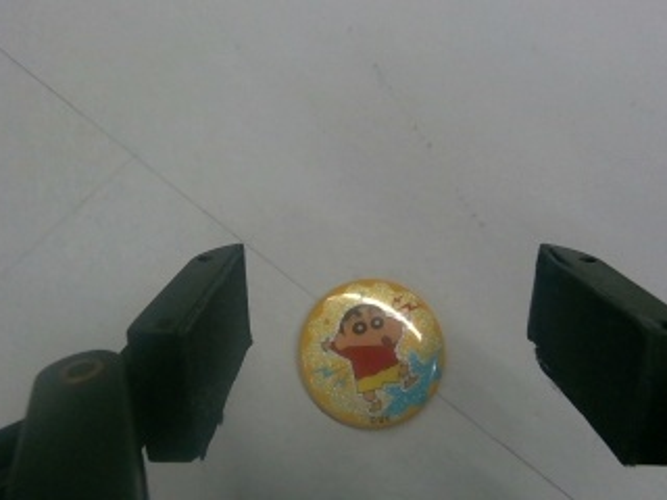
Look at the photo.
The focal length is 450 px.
### Estimate the round yellow glittery badge's real width, not how big it looks in the image. Measure in inches.
I'd put it at 1.7 inches.

